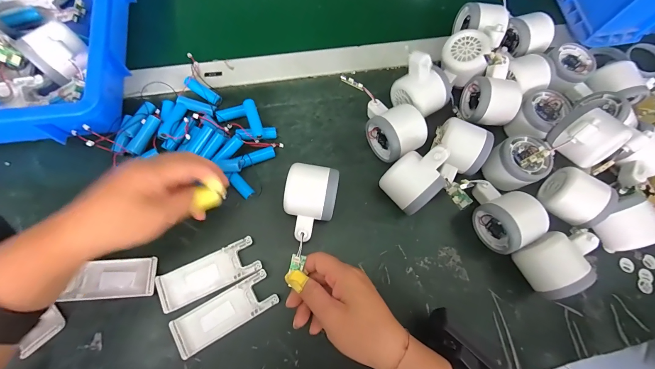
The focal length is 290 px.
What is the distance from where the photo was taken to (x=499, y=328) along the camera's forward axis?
0.326 m

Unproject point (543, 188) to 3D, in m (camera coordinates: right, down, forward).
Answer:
(0.272, 0.005, 0.366)

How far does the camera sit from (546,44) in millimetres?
400

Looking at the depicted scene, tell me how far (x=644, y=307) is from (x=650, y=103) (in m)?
0.300

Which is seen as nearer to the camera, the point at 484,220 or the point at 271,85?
the point at 484,220

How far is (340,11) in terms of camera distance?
59.6 cm

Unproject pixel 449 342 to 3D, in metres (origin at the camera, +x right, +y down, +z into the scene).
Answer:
(0.116, 0.150, 0.275)

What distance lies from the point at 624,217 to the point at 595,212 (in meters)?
0.088

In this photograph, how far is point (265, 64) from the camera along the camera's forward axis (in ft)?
1.326

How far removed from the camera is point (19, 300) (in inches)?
8.05

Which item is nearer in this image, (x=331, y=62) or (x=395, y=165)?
(x=395, y=165)

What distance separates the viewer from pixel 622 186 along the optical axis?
1.254 feet

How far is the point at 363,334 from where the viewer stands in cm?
24.9

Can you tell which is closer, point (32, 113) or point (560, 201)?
point (32, 113)

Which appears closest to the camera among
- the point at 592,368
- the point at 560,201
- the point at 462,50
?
the point at 560,201

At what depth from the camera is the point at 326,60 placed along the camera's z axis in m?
0.411

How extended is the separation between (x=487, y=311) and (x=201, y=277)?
324 millimetres

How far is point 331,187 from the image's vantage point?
310mm

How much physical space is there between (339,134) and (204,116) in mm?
173

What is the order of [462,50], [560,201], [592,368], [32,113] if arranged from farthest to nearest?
[592,368]
[462,50]
[560,201]
[32,113]

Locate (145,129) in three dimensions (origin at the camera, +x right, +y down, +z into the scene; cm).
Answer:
(-21.6, -6.5, 34.5)

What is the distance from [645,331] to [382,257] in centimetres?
30.8

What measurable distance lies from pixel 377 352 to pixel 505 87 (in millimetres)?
339
